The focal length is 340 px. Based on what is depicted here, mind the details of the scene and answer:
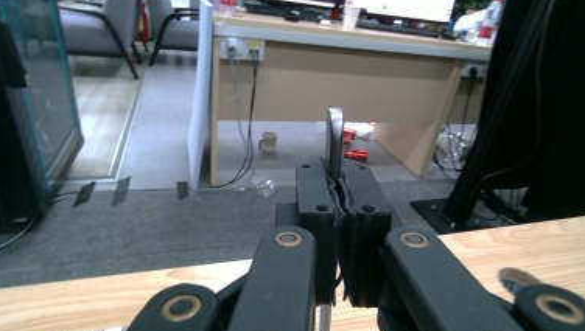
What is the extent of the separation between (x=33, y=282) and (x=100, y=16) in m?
2.243

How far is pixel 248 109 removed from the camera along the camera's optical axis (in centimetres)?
144.6

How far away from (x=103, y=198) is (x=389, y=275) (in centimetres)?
157.7

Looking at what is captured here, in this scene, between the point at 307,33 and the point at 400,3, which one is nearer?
the point at 307,33

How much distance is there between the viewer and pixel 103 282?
11.17 inches

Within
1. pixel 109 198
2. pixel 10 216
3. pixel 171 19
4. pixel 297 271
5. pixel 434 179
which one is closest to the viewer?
pixel 297 271

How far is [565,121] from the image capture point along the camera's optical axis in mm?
1180

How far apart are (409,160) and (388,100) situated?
1.763 ft

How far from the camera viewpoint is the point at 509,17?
1229 millimetres

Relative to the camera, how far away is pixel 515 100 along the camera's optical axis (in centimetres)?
125.1

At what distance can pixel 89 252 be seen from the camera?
1153 mm

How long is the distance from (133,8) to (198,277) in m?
3.099

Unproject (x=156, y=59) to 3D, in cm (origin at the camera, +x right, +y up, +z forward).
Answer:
(-138.1, 107.5, 345.5)

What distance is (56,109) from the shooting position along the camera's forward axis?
139.4cm

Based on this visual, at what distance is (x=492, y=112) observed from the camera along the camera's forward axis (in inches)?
52.24

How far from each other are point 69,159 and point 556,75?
6.385 feet

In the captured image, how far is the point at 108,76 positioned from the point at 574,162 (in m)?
3.110

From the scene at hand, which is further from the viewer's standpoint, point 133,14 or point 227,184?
point 133,14

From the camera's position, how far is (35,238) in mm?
1180

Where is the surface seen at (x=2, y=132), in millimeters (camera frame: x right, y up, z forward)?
(-823, 93, 970)

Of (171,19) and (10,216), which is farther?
(171,19)

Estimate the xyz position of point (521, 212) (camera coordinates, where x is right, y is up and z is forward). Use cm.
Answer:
(101.6, -20.7, 146.2)

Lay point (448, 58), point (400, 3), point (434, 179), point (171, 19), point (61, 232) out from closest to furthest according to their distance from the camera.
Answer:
point (61, 232), point (448, 58), point (400, 3), point (434, 179), point (171, 19)
